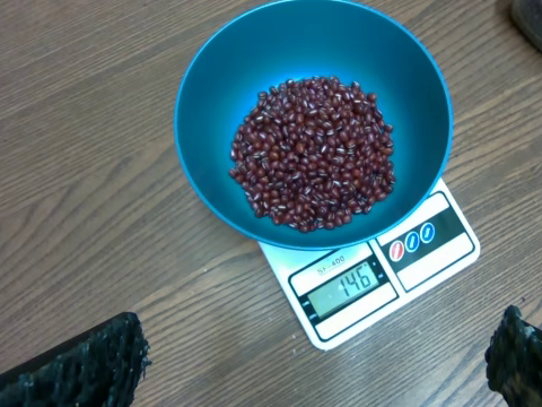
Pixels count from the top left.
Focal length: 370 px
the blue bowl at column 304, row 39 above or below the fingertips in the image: above
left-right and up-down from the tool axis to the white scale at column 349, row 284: right by 0.02 meters / down by 0.10 meters
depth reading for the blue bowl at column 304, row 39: 0.27 meters
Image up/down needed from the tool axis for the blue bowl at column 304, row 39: up
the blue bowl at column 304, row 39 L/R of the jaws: left
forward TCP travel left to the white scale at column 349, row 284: 0.15 meters
